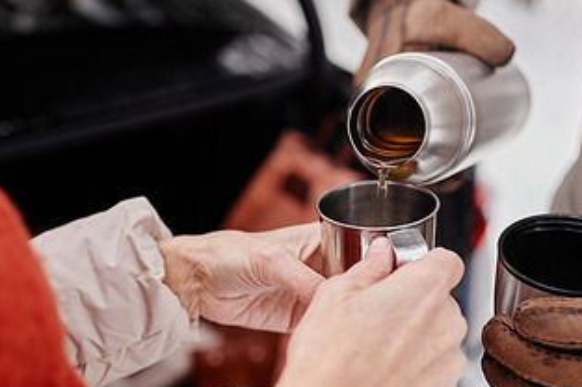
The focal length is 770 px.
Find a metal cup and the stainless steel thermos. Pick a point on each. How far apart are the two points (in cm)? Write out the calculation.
Metal cup: pixel (566, 261), depth ≈ 45.7 cm
Stainless steel thermos: pixel (434, 114), depth ≈ 47.5 cm
Gap across the image ≈ 11.8 cm
Depth gap = 47.5 - 45.7 = 1.8 cm
Straight-line distance = sqrt(gap across the image^2 + depth gap^2) = sqrt(11.8^2 + 1.8^2) = 11.9 cm
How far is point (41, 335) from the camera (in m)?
0.295
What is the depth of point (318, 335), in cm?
36.5
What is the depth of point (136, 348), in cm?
48.5
